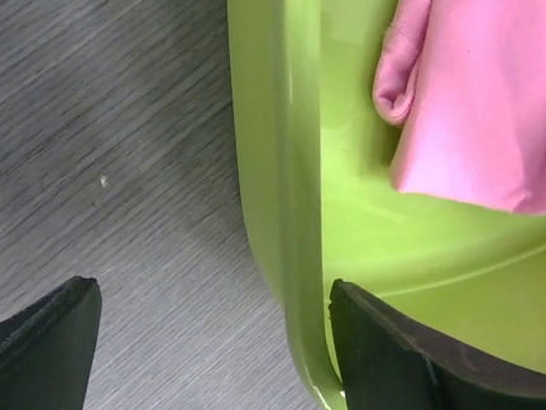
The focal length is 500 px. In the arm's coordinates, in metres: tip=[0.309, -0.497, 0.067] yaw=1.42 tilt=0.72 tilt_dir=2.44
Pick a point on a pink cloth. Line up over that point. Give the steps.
Pink cloth: at (503, 74)
Where the gripper would land: (164, 243)
Offset right in the image: about 0.143 m
Offset up in the image: about 0.062 m
Image right, in the arm's axes = (cos(yaw), sin(yaw)) = (cos(1.42), sin(1.42)) = (0.150, 0.989)
Image up, in the arm's axes = (-sin(yaw), cos(yaw)) = (-0.989, 0.150)
Move = offset right * image right + offset up * image up = 0.143 * (0.150, 0.989) + 0.062 * (-0.989, 0.150) = (-0.040, 0.151) m
New position = tip + move = (0.309, -0.497) + (-0.040, 0.151) = (0.269, -0.346) m
Length of the move = sqrt((-0.040)^2 + 0.151^2) = 0.156 m
Already lined up (within 0.02 m)? 0.156 >= 0.02, so no
